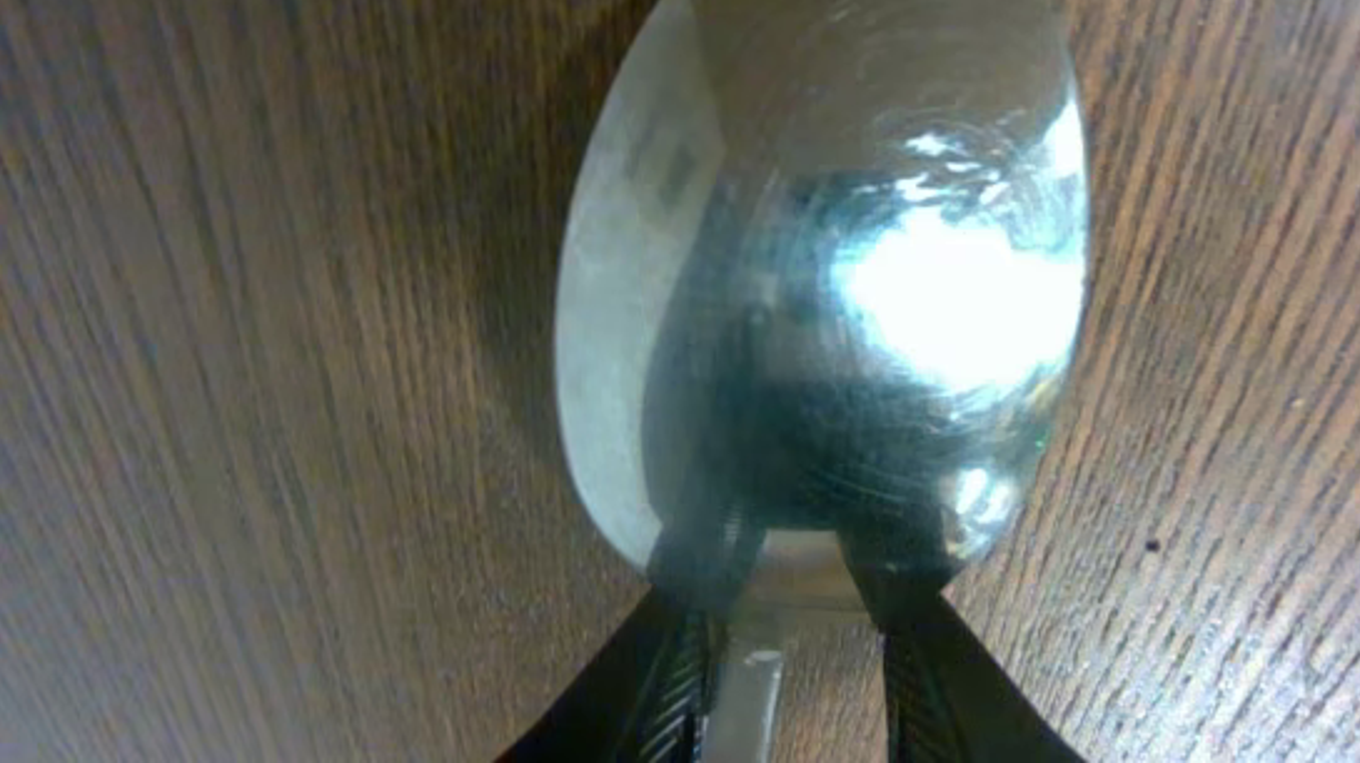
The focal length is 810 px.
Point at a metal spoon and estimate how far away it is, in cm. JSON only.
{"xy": [822, 280], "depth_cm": 6.6}
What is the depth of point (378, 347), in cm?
8.7
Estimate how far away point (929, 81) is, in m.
0.061
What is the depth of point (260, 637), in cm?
11.5
